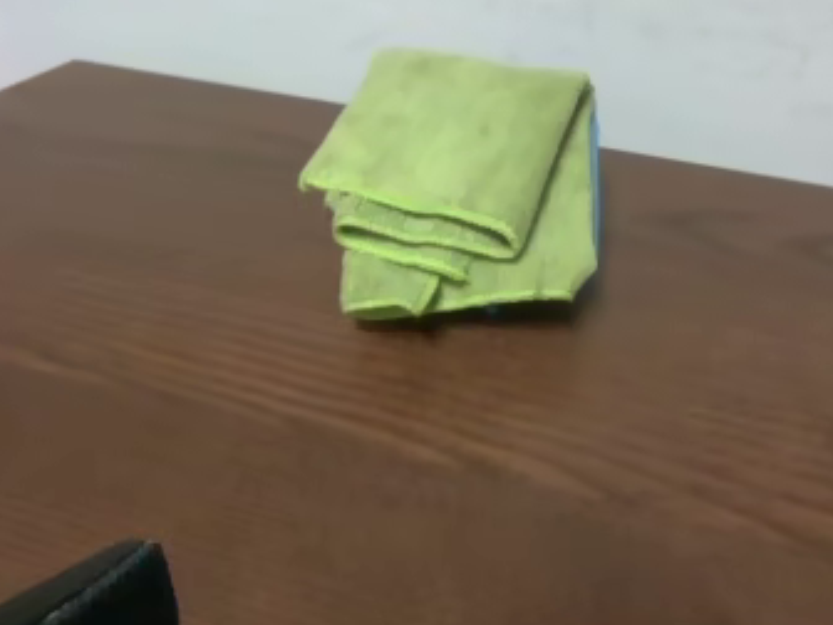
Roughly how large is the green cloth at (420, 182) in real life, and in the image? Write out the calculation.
Physical size: about 14.6 cm
Edges: (301, 184), (591, 180)
Size in the image = sqrt((591 - 301)^2 + (184 - 180)^2) = 290 px
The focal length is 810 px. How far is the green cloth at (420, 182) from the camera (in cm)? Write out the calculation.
Distance from the camera = focal length * physical size / size in the image = 810 * 14.6 / 290 = 40.8 cm
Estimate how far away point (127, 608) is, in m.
0.086
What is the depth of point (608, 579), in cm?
29.3
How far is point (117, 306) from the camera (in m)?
0.406
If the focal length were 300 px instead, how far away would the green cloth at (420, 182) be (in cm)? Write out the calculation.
Distance from the camera = focal length * physical size / size in the image = 300 * 14.6 / 290 = 15.1 cm
